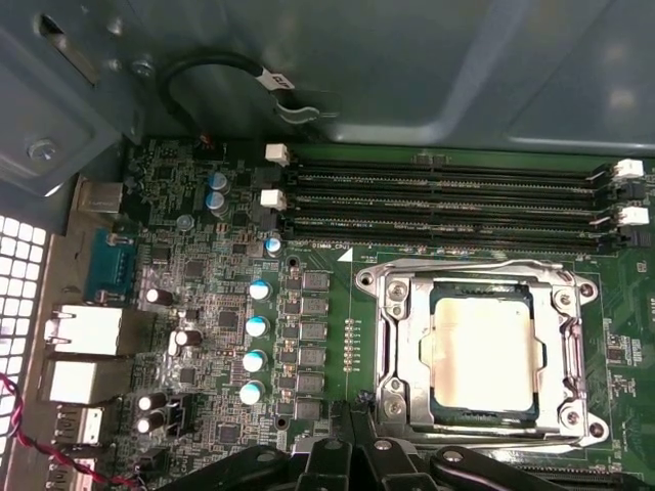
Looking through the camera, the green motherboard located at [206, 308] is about 17.6 cm away.
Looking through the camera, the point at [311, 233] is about 17.9 cm away.
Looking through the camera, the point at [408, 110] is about 16.7 cm away.
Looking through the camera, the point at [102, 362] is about 14.9 cm away.
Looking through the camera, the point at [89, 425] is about 15.2 cm away.
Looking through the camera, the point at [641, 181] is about 16.6 cm away.
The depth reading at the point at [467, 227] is 17.9 cm.
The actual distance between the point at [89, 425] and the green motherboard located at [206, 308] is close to 6.1 cm.
